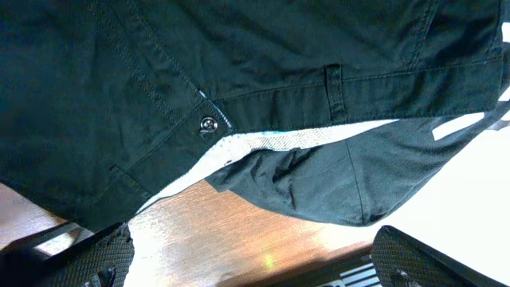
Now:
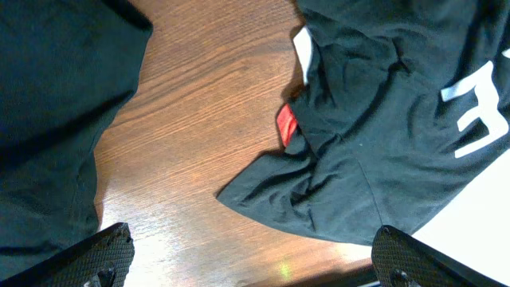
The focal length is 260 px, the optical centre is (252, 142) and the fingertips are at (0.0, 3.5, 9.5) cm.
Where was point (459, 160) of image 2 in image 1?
[438, 140]
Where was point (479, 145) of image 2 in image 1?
[457, 128]
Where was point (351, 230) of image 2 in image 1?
[330, 209]
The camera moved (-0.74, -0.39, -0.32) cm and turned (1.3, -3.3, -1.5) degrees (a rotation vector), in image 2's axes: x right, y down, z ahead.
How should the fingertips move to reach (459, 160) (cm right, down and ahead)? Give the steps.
Match in image 1: (438, 140)
Lens distortion: small
Without the rotation = (438, 140) rotated by (-1.3, 3.3, 1.5) degrees = (462, 151)
Shift in y = 151 − 160 = -9 px, too small to triangulate
Estimated depth ≈ 25.6 cm
Right of the camera ≈ 20.7 cm
Down from the camera ≈ 1.8 cm
Offset = (right, down, depth) − fingertips = (20.7, 1.8, 25.6) − (0.0, 3.5, 9.5) = (20.7, -1.7, 16.1) cm
Would closing now pinch that exact spot? no
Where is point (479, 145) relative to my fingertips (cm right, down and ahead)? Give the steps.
Match in image 1: (457, 128)
Lens distortion: small
Without the rotation = (457, 128) rotated by (-1.3, 3.3, 1.5) degrees = (483, 139)
Shift in y = 139 − 145 = -6 px, too small to triangulate
Estimated depth ≈ 24.5 cm
Right of the camera ≈ 21.7 cm
Down from the camera ≈ 0.3 cm
Offset = (right, down, depth) − fingertips = (21.7, 0.3, 24.5) − (0.0, 3.5, 9.5) = (21.7, -3.2, 15.0) cm
Would closing now pinch that exact spot? no
